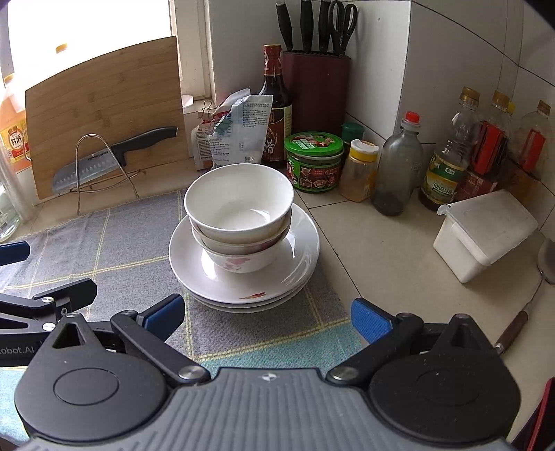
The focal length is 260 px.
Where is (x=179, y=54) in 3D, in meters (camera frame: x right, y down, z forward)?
(-0.203, -0.414, 0.448)

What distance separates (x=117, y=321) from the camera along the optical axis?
8.2cm

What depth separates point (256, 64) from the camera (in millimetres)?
439

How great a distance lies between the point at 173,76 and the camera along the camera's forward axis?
1.237 ft

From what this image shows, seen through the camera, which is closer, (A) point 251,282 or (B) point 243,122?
(A) point 251,282

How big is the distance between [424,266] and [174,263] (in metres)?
0.332

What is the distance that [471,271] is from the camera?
271 millimetres

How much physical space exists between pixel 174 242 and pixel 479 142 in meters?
0.500

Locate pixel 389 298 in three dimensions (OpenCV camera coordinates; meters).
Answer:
(0.149, 0.075, 0.289)

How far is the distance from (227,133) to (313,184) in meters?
0.179

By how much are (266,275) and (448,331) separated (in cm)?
23.2

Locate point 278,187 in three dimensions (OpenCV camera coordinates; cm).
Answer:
(1.0, -5.5, 27.8)

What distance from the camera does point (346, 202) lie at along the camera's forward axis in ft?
1.389

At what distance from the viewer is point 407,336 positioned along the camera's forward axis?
0.074m

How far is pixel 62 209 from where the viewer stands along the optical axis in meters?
0.438

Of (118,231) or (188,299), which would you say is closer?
(188,299)

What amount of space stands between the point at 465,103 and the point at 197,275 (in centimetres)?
46.7

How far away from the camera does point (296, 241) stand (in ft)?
1.049

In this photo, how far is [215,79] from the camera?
44.5 cm

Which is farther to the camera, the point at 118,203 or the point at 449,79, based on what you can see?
the point at 118,203

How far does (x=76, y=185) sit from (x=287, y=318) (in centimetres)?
46.0
